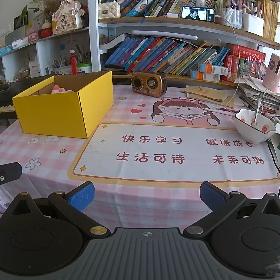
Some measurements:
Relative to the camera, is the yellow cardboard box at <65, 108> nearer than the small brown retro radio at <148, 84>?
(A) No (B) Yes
(B) Yes
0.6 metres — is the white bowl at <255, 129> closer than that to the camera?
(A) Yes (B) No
(A) Yes
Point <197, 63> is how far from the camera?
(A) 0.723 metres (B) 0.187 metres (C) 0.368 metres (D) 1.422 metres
(A) 0.723 metres
